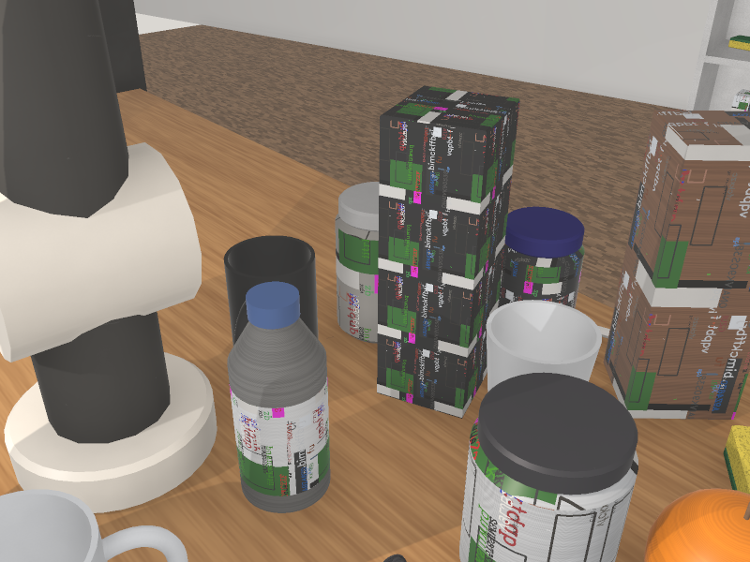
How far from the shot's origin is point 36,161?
38.1 cm

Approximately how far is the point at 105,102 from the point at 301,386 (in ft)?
0.612

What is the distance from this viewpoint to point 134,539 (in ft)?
1.167

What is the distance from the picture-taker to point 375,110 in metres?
3.496

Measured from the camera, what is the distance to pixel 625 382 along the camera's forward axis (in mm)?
550

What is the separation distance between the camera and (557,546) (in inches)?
14.48

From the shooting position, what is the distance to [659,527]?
1.289 feet

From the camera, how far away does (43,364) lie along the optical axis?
1.470 feet

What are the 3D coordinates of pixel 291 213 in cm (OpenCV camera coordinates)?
(-9.4, -7.7, 84.6)

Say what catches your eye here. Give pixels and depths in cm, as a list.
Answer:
- jar [547, 472]: 35.0 cm

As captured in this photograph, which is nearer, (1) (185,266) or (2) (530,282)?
(1) (185,266)

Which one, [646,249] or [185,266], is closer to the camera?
[185,266]

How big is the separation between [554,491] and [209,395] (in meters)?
0.257

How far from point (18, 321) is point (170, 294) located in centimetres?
8.6

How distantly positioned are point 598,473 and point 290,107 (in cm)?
335.1

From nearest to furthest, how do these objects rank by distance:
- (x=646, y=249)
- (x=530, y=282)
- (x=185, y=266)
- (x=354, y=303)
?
1. (x=185, y=266)
2. (x=646, y=249)
3. (x=530, y=282)
4. (x=354, y=303)

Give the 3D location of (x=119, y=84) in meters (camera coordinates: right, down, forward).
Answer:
(-0.419, -0.322, 1.233)

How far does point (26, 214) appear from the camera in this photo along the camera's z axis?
0.389m
